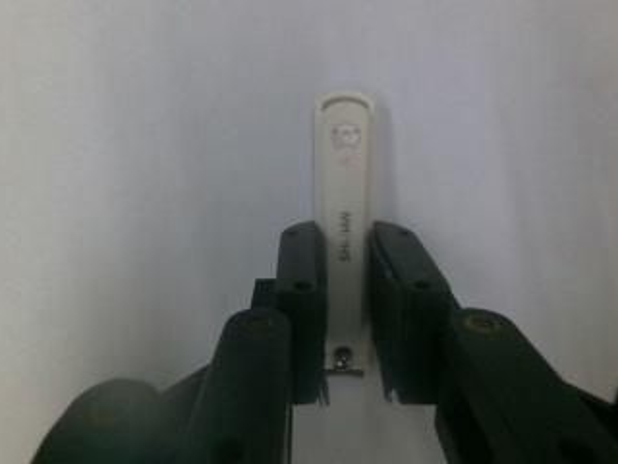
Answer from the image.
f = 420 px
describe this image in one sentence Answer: Two dark gripper fingers are on either side of a slim white nail clipper against a plain pale surface.
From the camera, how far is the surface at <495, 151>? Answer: The surface at <495, 151> is at a depth of 10.8 centimeters.
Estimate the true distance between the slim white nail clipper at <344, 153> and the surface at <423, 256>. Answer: A straight line from the slim white nail clipper at <344, 153> to the surface at <423, 256> would be 2.9 centimeters long.
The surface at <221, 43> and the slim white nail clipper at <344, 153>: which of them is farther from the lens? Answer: Between the surface at <221, 43> and the slim white nail clipper at <344, 153>, the more distant from the lens is the surface at <221, 43>.
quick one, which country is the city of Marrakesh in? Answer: Morocco
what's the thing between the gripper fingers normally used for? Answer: It's used for trimming nails.
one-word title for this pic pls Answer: Clipper
